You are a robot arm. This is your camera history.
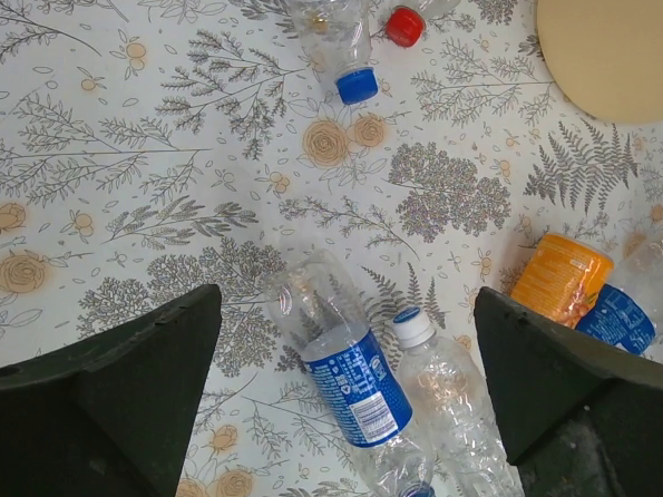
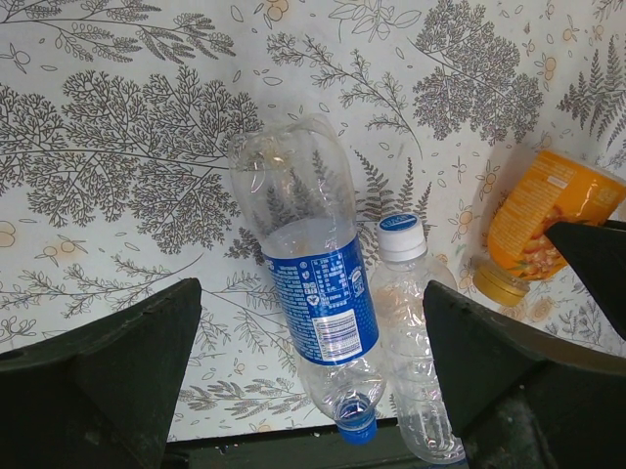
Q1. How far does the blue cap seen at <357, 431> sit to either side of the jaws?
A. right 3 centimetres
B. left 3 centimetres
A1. A

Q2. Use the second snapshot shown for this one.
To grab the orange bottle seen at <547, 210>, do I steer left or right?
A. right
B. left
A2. A

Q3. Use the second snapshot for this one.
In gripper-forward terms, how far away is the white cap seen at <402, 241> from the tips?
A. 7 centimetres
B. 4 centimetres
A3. A

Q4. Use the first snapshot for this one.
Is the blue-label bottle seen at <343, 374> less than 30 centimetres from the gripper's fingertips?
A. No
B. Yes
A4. B

